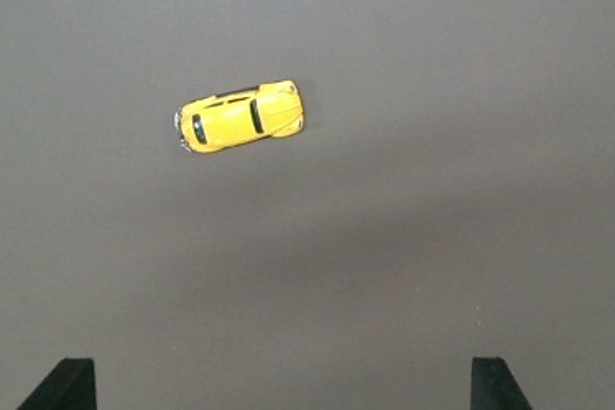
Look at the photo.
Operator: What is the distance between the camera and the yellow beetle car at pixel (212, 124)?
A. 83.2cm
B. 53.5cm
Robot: B
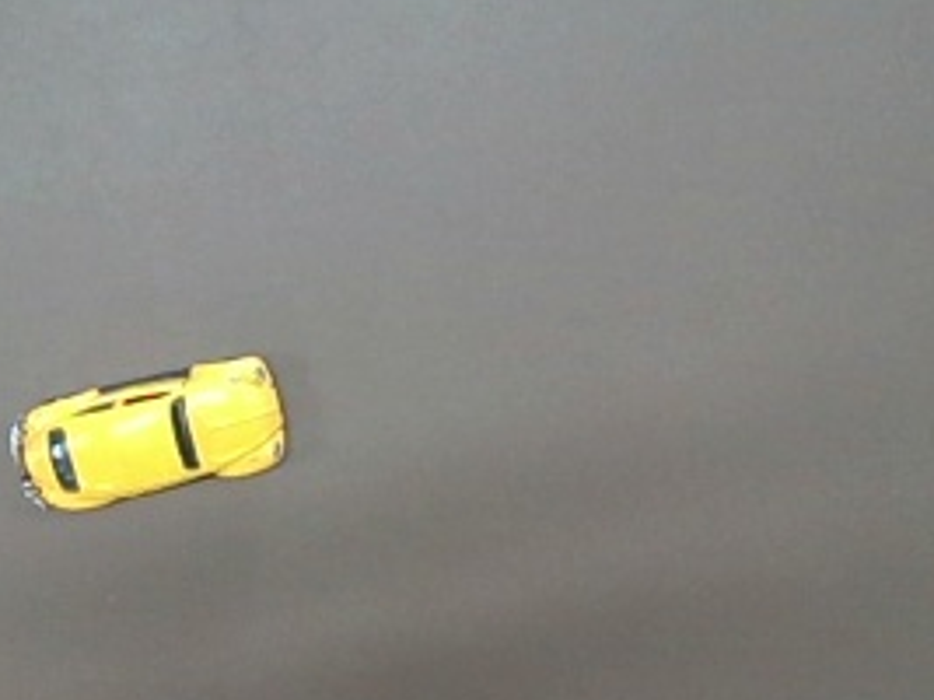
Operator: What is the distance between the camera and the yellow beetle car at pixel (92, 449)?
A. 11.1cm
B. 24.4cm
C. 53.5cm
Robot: C
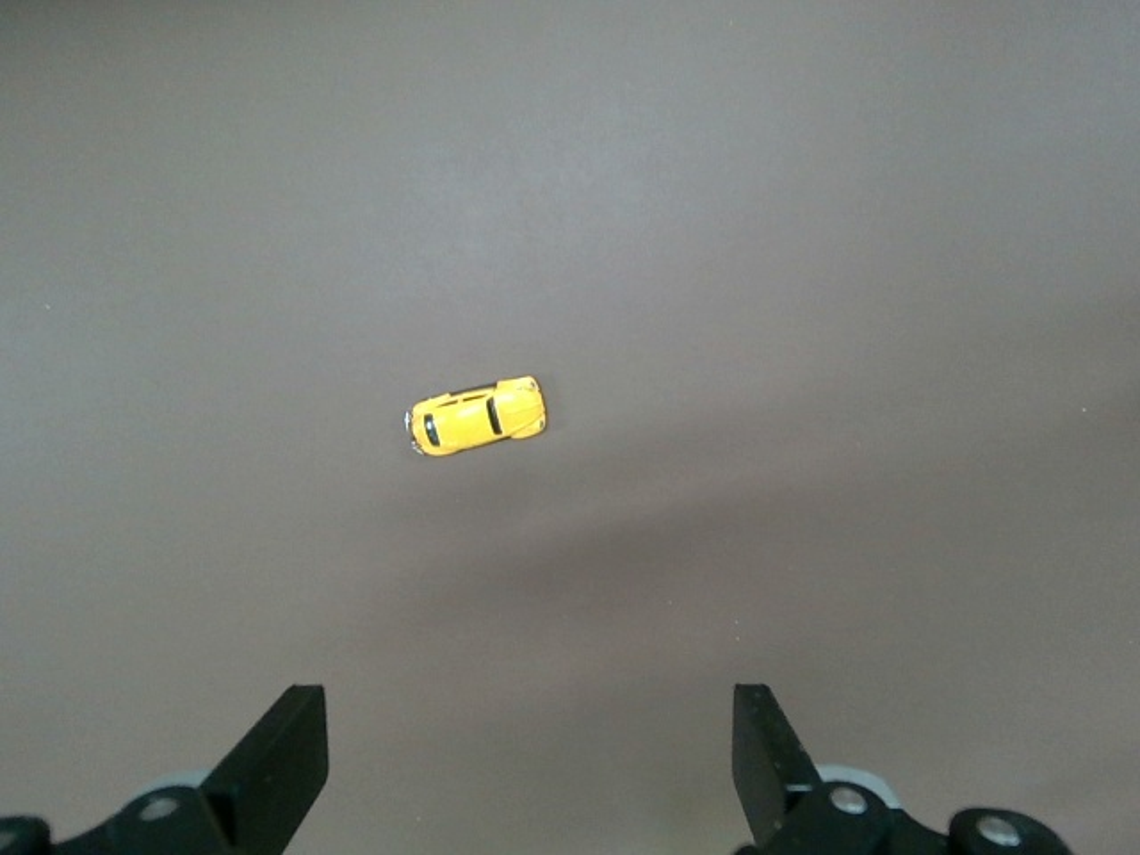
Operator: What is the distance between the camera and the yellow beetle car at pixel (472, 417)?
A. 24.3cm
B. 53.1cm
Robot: B
